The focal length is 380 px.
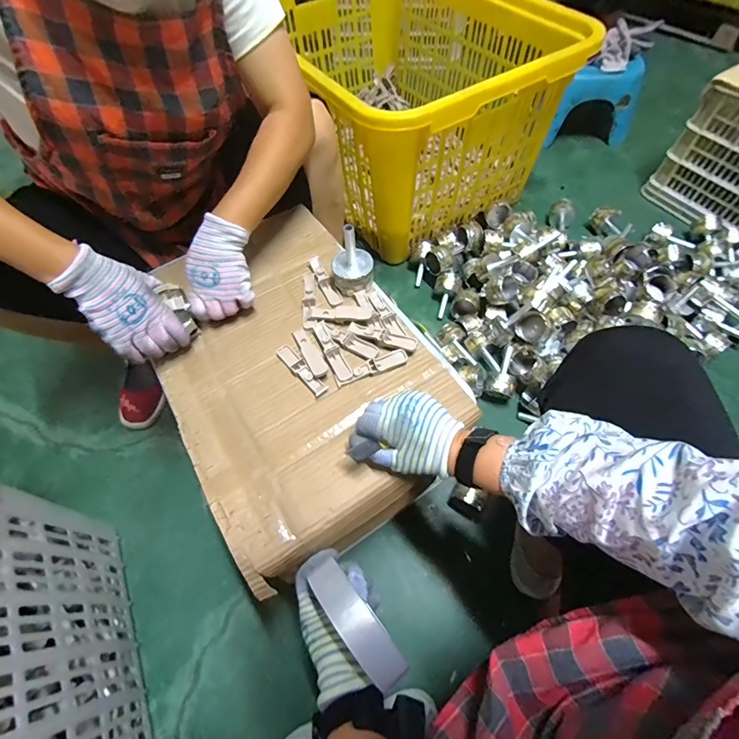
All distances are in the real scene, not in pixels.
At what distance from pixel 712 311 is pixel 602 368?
0.66m

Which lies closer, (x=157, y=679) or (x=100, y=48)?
(x=100, y=48)

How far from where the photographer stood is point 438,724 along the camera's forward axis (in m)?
0.37

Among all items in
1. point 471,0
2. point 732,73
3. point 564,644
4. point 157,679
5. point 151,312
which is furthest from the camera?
point 471,0

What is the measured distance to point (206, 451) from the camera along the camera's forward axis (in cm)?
47.0

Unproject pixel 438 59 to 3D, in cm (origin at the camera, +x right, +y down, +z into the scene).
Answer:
(21.6, -96.6, 118.4)

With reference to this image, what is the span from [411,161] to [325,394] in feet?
1.73

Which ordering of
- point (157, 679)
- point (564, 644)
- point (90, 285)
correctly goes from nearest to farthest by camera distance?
point (564, 644)
point (90, 285)
point (157, 679)

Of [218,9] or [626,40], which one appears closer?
[218,9]

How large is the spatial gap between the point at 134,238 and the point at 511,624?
2.992ft

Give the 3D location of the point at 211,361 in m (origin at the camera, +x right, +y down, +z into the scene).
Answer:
(-0.223, -0.012, 0.536)

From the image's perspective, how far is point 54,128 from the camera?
46.5cm

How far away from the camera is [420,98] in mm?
1297

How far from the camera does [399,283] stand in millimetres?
987

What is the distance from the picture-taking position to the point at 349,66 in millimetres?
1309

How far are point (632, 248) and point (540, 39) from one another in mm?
540

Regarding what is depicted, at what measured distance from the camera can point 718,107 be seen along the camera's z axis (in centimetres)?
89.4

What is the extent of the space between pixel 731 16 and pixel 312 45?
1555 millimetres

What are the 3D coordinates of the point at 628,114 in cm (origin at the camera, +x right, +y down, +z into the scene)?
(80.1, -78.9, 117.4)

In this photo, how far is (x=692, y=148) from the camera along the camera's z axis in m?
0.97

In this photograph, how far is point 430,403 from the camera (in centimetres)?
43.7

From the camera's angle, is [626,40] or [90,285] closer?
[90,285]

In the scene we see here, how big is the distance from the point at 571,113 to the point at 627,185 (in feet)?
1.01
